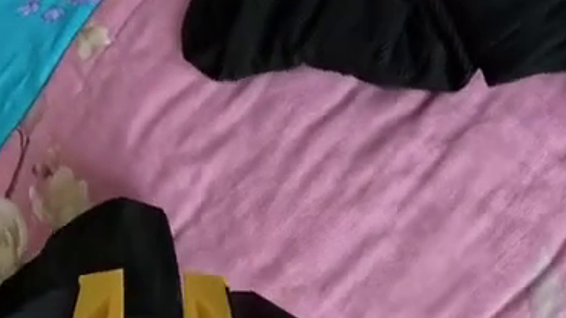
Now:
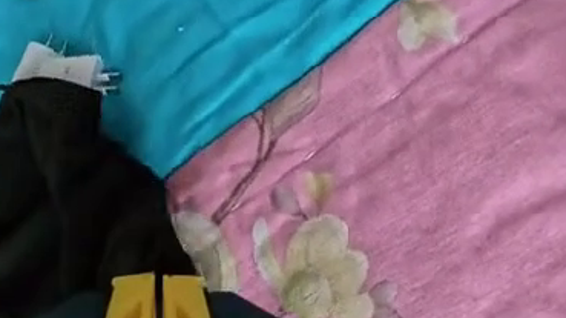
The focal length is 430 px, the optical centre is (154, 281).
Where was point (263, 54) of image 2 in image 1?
[14, 90]
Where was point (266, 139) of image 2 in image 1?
[24, 139]
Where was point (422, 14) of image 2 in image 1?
[89, 35]
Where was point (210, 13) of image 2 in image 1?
out of view
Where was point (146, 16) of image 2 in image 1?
out of view
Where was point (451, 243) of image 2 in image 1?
[123, 153]
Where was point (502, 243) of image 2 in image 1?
[149, 140]
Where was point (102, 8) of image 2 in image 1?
out of view
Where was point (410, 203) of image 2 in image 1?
[98, 141]
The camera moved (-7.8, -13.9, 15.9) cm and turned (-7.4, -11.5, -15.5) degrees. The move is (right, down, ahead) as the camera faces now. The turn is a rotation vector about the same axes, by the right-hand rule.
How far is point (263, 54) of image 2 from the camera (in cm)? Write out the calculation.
Same point in image 1: (14, 90)
Lens distortion: too large to triangulate
Estimated depth ≈ 27.8 cm
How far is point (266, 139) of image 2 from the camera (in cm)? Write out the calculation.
Same point in image 1: (24, 139)
Lens distortion: too large to triangulate
Estimated depth ≈ 28.4 cm
